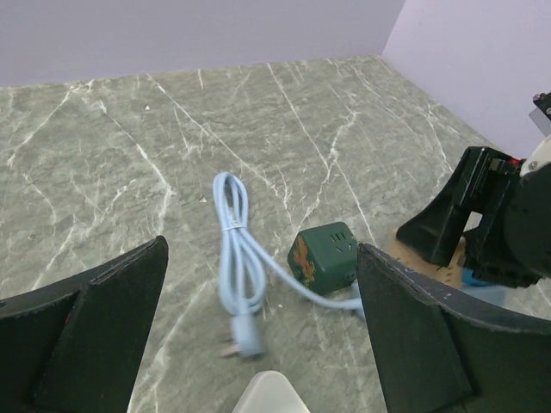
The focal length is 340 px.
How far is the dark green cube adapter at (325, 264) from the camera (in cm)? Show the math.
Physical size ≈ 6.7 cm
Edges: (316, 227), (332, 292)
Apparent size = √((332 - 316)² + (292 - 227)²) = 67 px
Distance from the camera = focal length × physical size / apparent size = 340 × 6.7 / 67 = 34.0 cm
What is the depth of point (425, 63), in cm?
77.3
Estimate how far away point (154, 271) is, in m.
0.134
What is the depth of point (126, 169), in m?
0.415
